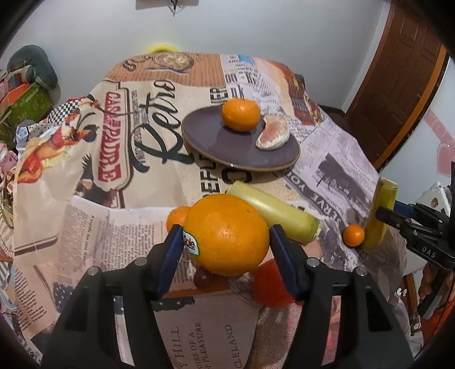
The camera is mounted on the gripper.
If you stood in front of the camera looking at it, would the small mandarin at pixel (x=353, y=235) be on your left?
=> yes
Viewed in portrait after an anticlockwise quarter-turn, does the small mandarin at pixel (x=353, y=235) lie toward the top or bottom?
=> top
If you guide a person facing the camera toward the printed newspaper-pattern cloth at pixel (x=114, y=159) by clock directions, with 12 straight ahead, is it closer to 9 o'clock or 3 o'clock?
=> 3 o'clock
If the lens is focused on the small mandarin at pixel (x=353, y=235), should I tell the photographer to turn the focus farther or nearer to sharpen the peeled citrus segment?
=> farther
